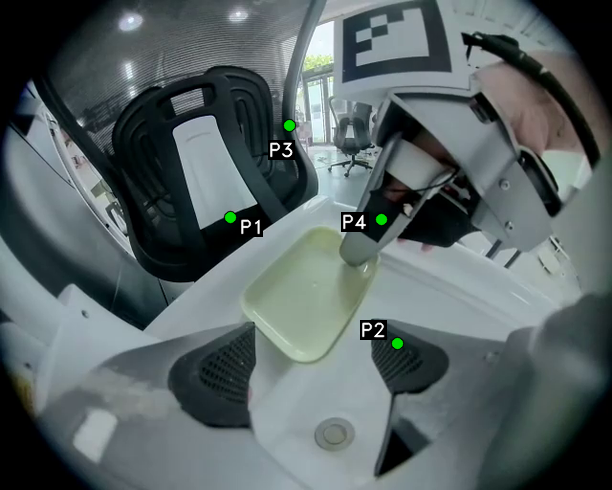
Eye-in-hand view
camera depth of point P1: 220 mm
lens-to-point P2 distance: 58 mm
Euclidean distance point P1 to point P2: 259 mm
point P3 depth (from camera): 256 mm
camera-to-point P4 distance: 77 mm
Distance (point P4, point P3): 322 mm
